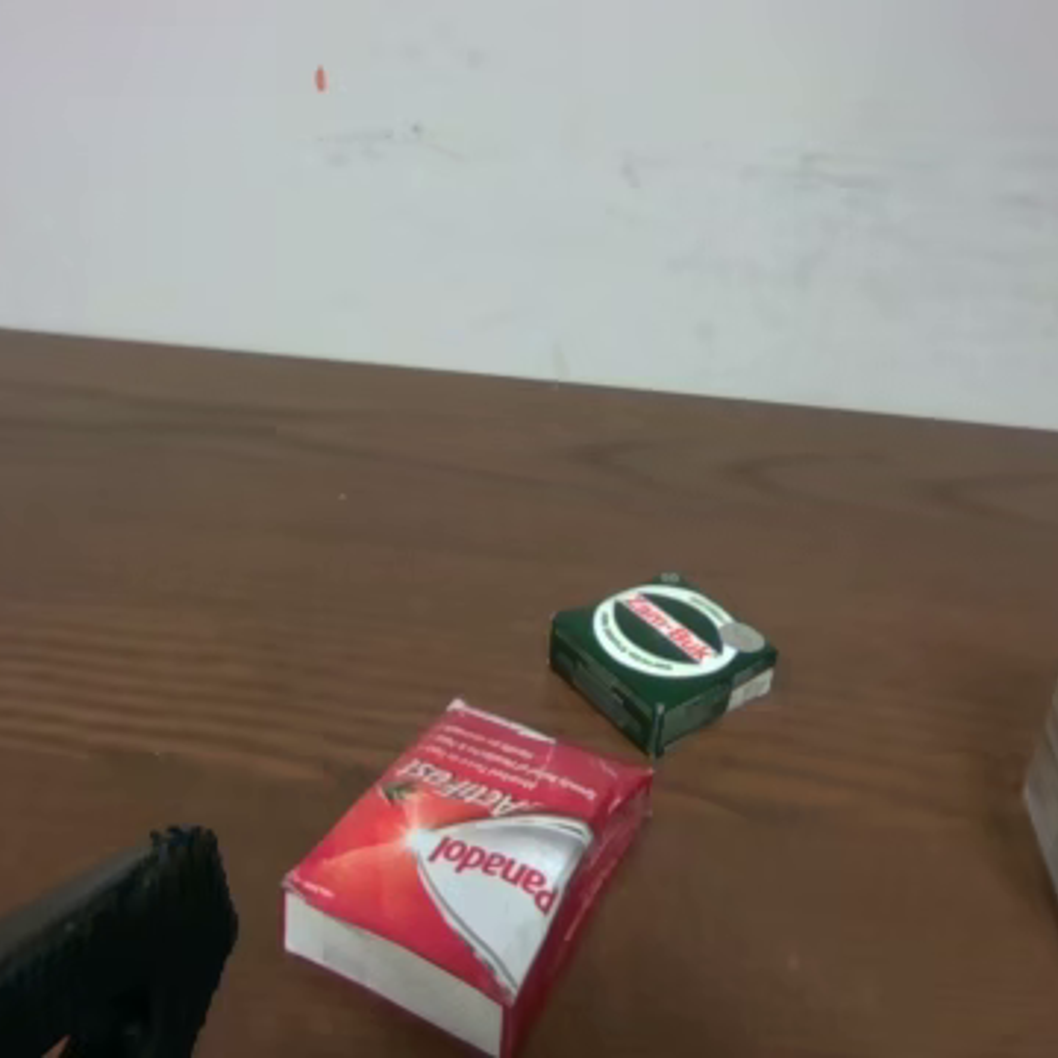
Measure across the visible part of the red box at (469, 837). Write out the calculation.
Physical size ≈ 8.2 cm
Opposite edges: (387, 998), (526, 728)
Size in the image = √((526 − 387)² + (998 − 728)²) = 304 px
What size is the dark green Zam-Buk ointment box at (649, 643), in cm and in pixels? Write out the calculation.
Physical size ≈ 6.2 cm
Opposite edges: (602, 600), (723, 712)
Size in the image = √((723 − 602)² + (712 − 600)²) = 165 px
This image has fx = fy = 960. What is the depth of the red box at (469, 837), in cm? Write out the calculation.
Depth = focal length × physical size / size in the image = 960 × 8.2 / 304 = 25.9 cm
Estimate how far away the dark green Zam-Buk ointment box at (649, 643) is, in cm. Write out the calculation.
Depth = focal length × physical size / size in the image = 960 × 6.2 / 165 = 36.1 cm
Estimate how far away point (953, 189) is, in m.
0.550
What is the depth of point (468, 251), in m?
0.578
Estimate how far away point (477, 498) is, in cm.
48.9
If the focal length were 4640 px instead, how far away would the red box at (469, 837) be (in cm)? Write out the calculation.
Depth = focal length × physical size / size in the image = 4640 × 8.2 / 304 = 125.2 cm
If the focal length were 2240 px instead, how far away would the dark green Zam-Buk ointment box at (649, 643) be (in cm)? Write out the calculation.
Depth = focal length × physical size / size in the image = 2240 × 6.2 / 165 = 84.2 cm
